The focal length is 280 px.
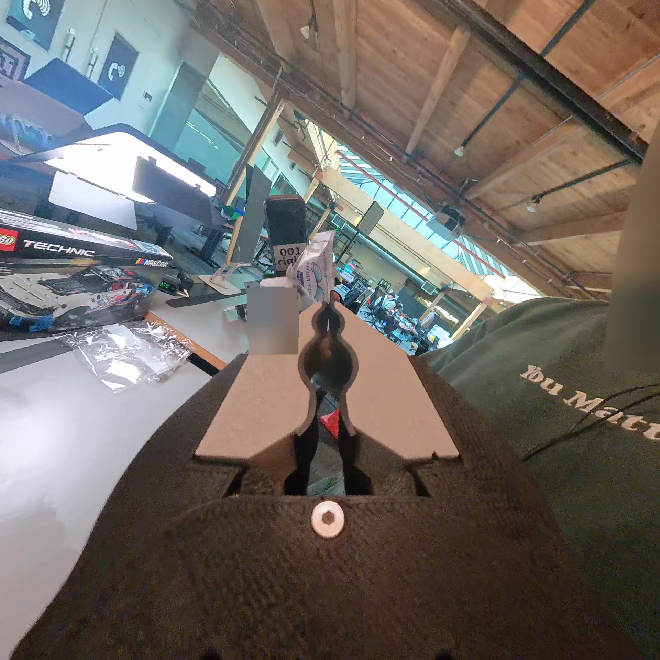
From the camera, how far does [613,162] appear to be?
8.636ft

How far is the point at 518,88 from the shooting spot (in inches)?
102.48

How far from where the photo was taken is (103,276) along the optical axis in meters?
0.670

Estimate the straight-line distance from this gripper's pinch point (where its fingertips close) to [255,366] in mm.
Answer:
72

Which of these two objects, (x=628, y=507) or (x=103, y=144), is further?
(x=103, y=144)

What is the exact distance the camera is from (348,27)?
3.052 meters

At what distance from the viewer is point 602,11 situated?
1.766 metres

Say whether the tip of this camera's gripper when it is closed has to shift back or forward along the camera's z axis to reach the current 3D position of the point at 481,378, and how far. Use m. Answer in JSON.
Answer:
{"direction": "forward", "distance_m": 0.156}

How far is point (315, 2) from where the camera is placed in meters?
3.277

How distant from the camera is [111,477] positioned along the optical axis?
1.618 feet

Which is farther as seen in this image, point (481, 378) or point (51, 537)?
point (51, 537)

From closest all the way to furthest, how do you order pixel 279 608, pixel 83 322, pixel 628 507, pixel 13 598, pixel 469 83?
pixel 279 608 < pixel 628 507 < pixel 13 598 < pixel 83 322 < pixel 469 83

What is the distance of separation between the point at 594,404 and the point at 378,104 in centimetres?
546.5

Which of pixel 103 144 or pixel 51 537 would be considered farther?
pixel 103 144

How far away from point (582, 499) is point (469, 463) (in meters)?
0.176

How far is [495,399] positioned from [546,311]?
0.157 meters

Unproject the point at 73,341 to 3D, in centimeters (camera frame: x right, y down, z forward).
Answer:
(-62.3, 2.8, 67.1)

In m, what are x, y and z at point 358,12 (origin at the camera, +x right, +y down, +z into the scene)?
(0.312, -3.446, 3.006)

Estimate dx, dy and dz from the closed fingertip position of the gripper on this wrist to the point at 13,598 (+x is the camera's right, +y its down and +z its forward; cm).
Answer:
(-37.7, 33.4, 17.7)

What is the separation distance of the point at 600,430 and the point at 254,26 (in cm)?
668.3

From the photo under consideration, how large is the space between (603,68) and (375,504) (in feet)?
11.223

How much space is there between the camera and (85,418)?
0.552m

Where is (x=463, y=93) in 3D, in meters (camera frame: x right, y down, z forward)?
(1.478, -2.616, 3.065)

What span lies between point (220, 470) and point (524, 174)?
483.1 cm

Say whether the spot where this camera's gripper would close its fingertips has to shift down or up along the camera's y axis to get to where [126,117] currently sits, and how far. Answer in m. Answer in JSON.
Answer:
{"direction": "up", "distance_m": 3.692}

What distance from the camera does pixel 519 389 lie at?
0.261m

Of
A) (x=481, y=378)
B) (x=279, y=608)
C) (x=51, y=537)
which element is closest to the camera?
(x=279, y=608)
